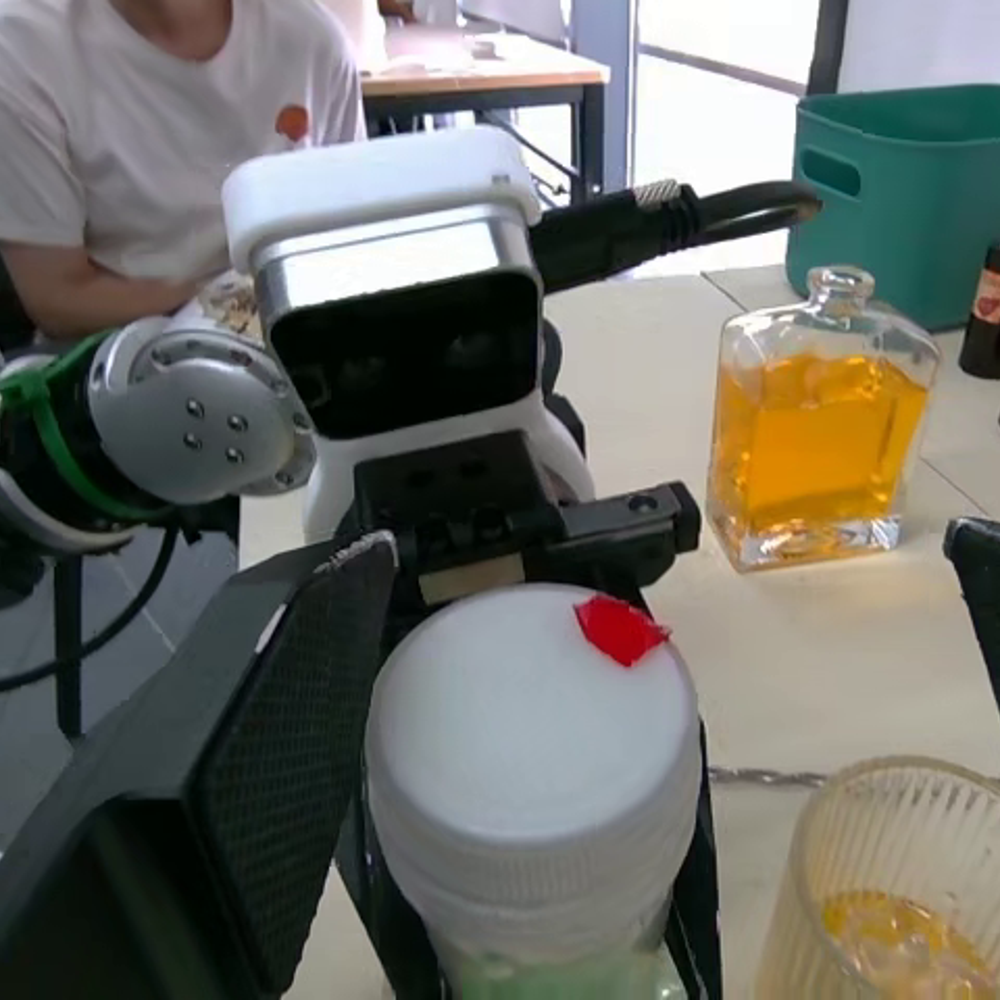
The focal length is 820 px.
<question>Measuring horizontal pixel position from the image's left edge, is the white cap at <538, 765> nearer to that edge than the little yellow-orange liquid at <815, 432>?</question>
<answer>yes</answer>
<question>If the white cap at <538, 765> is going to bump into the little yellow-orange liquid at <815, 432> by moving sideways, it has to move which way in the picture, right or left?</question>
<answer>right</answer>
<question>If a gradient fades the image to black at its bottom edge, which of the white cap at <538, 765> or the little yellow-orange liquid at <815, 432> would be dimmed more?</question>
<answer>the white cap</answer>
